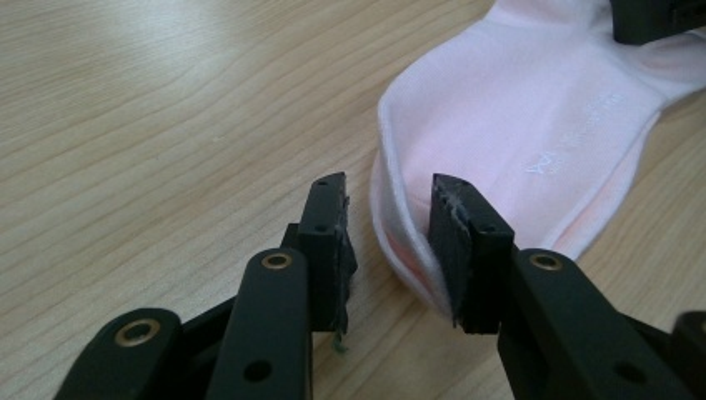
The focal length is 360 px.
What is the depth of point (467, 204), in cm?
8.3
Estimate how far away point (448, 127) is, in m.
0.120
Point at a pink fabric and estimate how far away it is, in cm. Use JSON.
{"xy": [520, 112], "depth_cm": 12.8}
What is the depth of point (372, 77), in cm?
14.4
